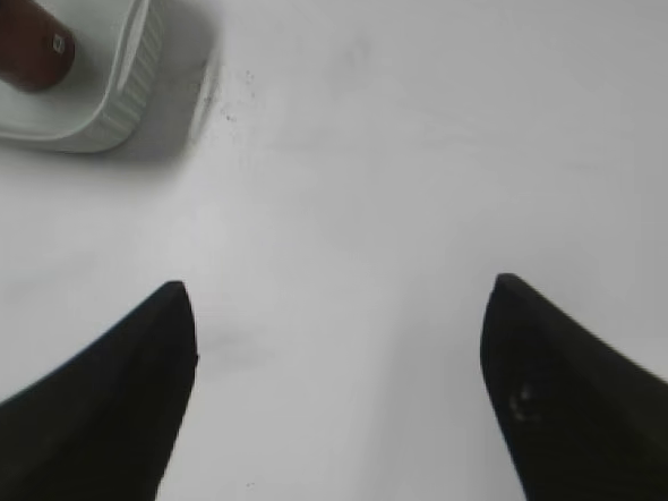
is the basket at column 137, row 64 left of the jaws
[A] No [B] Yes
B
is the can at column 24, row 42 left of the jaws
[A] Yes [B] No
A
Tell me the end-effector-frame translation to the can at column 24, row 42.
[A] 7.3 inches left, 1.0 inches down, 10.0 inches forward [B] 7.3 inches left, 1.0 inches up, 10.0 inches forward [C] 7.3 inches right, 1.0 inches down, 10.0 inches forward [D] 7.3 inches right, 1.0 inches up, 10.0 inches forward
B
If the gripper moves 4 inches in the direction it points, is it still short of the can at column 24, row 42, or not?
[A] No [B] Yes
B
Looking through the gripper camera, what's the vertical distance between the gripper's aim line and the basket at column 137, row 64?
0.5 inches up
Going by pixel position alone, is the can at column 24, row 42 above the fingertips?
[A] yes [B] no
A
